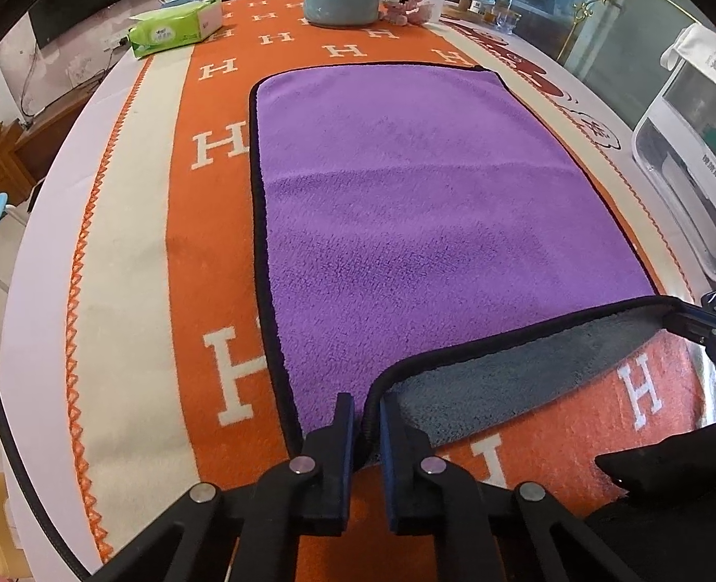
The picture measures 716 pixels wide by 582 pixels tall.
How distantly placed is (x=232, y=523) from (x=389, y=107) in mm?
283

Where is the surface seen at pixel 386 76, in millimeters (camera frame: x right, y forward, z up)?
(27, 268, 216)

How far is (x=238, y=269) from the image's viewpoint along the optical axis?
0.162 meters

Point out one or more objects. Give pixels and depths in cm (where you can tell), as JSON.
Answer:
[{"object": "towel", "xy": [414, 219], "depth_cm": 18.0}, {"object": "orange cloth", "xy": [205, 261], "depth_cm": 16.3}, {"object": "small pink toy", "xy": [404, 7]}, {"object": "green tissue pack", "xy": [174, 26]}]

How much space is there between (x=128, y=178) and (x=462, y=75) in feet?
1.148

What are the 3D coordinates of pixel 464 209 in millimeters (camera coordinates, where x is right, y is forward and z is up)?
(66, 189, 52)

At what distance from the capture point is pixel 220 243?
0.554 ft

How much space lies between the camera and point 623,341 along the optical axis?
0.522 feet

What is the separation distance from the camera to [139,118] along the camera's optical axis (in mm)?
234

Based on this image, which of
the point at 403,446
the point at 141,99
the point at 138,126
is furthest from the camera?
the point at 141,99

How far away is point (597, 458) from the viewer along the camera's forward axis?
5.00 inches

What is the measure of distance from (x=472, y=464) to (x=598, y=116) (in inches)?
21.69

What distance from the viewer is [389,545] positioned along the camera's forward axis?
0.106m

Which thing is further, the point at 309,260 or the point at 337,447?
the point at 309,260

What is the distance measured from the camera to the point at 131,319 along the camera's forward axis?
0.143 meters

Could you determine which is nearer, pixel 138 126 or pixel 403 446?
pixel 403 446

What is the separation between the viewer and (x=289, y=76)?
0.257 m

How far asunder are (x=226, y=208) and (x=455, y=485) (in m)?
0.185
